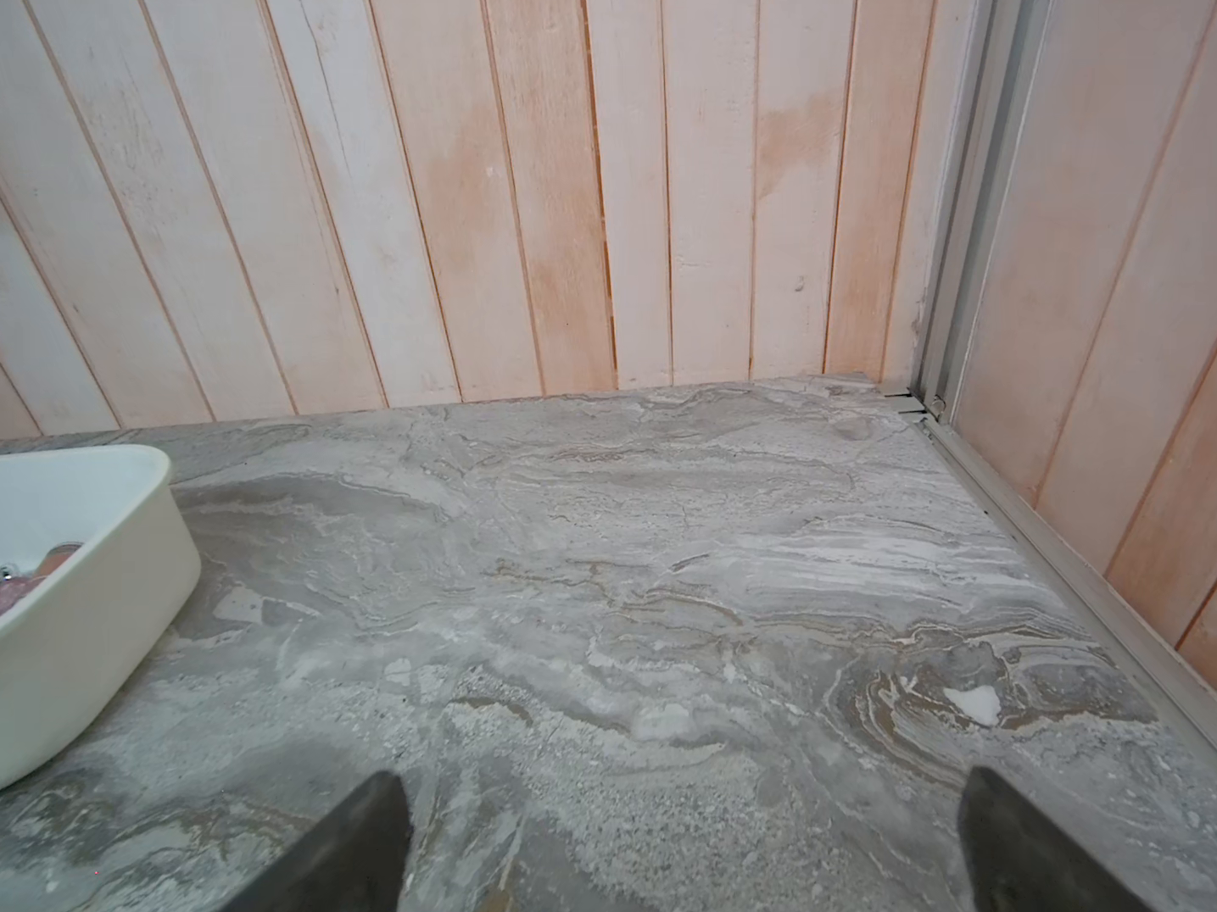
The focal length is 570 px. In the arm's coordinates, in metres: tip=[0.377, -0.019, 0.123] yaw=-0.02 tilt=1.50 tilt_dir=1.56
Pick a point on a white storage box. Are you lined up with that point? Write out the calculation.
White storage box: pixel (9, 695)
Going straight down, the gripper lands: below the picture
Gap right in the picture ≈ -0.257 m
Gap up in the picture ≈ 0.083 m
Picture right, in the arm's axes = (cos(yaw), sin(yaw)) = (cos(-0.02), sin(-0.02)) = (1.000, -0.020)
Picture up, in the arm's axes = (-sin(yaw), cos(yaw)) = (0.020, 1.000)
Move = gap right · picture right + gap up · picture up = -0.257 · (1.000, -0.020) + 0.083 · (0.020, 1.000) = (-0.255, 0.088) m
Target = tip + move = (0.377, -0.019) + (-0.255, 0.088) = (0.122, 0.069) m
Distance to move = √((-0.255)² + 0.088²) = 0.270 m
Lined up (within 0.02 m)? 0.270 ≥ 0.02, so no
